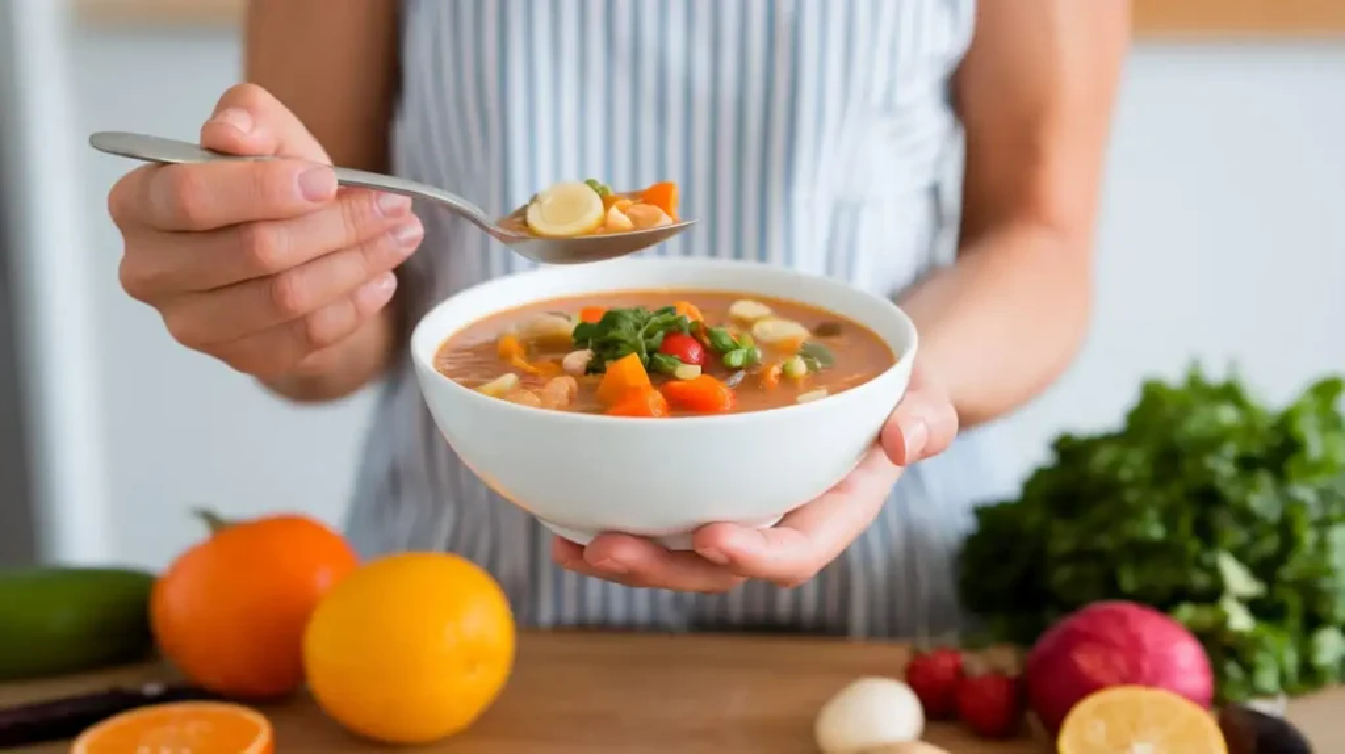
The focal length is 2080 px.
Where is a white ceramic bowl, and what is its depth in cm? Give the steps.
Pixel: (662, 452)
Endpoints: (436, 419), (896, 403)
Span in pixels = √((896 - 436)² + (419 - 403)²) = 460 px
Real span ≈ 13.7 cm
Distance = focal length · real span / span in pixels = 2080 · 13.7 / 460 = 61.9 cm
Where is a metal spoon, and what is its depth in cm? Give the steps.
Pixel: (417, 191)
Endpoints: (89, 137), (675, 234)
Span in pixels = √((675 - 89)² + (234 - 137)²) = 594 px
Real span ≈ 19.2 cm
Distance = focal length · real span / span in pixels = 2080 · 19.2 / 594 = 67.2 cm
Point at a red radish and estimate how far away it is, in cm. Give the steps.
Pixel: (1114, 658)
Endpoints: (1026, 670), (1203, 648)
Span in pixels = √((1203 - 1026)² + (670 - 648)²) = 178 px
Real span ≈ 6.6 cm
Distance = focal length · real span / span in pixels = 2080 · 6.6 / 178 = 77.1 cm
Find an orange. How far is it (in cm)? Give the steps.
Pixel: (409, 646)
Endpoints: (310, 685), (508, 610)
Span in pixels = √((508 - 310)² + (685 - 610)²) = 212 px
Real span ≈ 7.6 cm
Distance = focal length · real span / span in pixels = 2080 · 7.6 / 212 = 74.6 cm
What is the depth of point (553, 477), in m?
0.612
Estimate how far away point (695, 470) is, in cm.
60.4
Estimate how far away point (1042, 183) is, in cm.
84.7
